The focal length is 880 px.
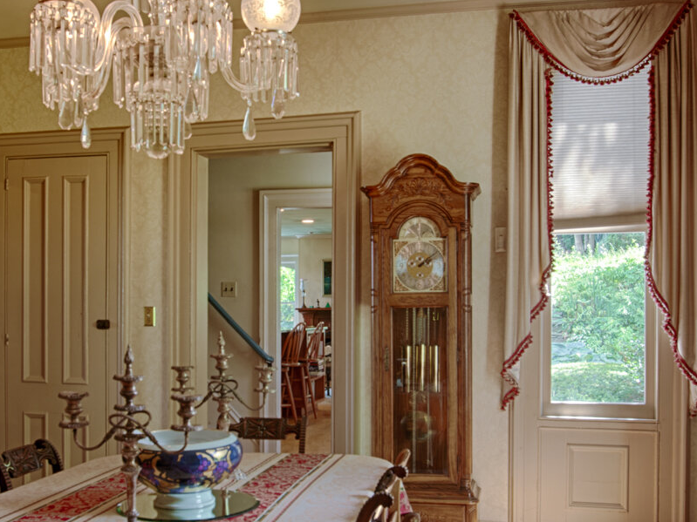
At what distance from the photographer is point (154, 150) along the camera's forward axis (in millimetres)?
2608

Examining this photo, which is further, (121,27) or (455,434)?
(455,434)

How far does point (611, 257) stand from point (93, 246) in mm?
2794

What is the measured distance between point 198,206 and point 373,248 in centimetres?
109

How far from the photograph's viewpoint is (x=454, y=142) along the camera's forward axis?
15.2 feet

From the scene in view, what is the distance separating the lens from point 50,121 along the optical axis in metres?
4.97

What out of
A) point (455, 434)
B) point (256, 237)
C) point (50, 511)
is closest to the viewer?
point (50, 511)

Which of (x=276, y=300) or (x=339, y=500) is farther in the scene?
(x=276, y=300)

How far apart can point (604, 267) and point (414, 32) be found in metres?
1.55

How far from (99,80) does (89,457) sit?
295 centimetres

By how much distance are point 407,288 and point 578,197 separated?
1002mm

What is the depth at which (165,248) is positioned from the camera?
16.1 feet

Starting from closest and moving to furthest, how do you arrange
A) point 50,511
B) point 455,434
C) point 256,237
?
point 50,511 < point 455,434 < point 256,237

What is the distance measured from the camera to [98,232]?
495 centimetres

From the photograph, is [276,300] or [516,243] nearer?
[516,243]

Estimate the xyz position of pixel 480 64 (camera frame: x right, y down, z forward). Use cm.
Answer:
(66, -100, 465)

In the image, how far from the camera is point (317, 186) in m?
6.59

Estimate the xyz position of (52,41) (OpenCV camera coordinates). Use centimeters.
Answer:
(-84, -62, 245)

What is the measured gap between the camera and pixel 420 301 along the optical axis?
175 inches

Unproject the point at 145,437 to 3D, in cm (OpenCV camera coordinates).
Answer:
(-46, 40, 195)

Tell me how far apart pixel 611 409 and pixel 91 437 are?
9.15ft

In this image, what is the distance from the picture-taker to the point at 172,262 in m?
4.89

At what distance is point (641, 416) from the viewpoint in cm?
457
